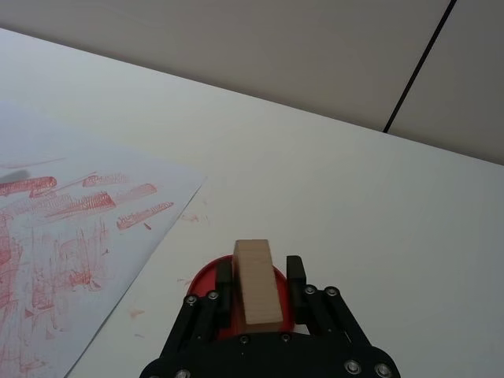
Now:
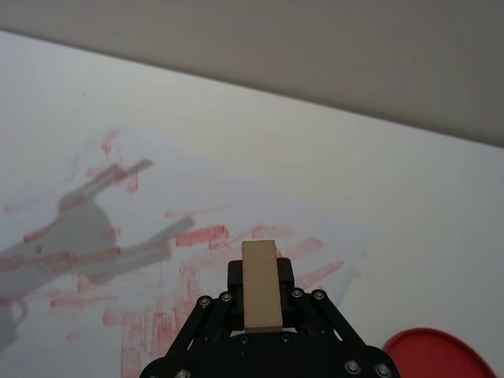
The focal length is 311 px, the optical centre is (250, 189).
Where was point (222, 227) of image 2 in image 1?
[50, 178]
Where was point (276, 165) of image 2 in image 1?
[122, 123]
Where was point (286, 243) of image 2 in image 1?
[119, 189]
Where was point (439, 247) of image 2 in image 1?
[265, 188]
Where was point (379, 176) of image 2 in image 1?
[222, 133]
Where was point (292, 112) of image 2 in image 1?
[148, 78]
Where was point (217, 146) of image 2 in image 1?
[61, 106]
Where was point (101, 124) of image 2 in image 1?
out of view
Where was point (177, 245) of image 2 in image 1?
out of view
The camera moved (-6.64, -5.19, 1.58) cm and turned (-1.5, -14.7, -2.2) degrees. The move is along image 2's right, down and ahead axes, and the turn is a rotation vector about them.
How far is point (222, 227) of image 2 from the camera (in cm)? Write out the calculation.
Same point in image 1: (50, 178)
Lens distortion: small
With the camera's turn undone = (50, 178) rotated by (1.5, 14.7, 2.2) degrees = (149, 166)
Disparity in x = 149 - 222 = -73 px
Pixels from centre = 149 - 250 = -101 px
Depth = (focal length × move right - pixels from centre × move ahead) / disparity = (311 × (-6.64) - (-101) × 1.58) / (-73) = (-2065.04 - (-159.58)) / (-73) = -1905.46 / (-73) = 26.1 cm
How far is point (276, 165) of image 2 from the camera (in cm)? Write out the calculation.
Same point in image 1: (122, 123)
Lens distortion: small
With the camera's turn undone = (122, 123) rotated by (1.5, 14.7, 2.2) degrees = (210, 116)
Disparity in x = 210 - 276 = -66 px
Pixels from centre = 210 - 250 = -40 px
Depth = (focal length × move right - pixels from centre × move ahead) / disparity = (311 × (-6.64) - (-40) × 1.58) / (-66) = (-2065.04 - (-63.2)) / (-66) = -2001.84 / (-66) = 30.3 cm
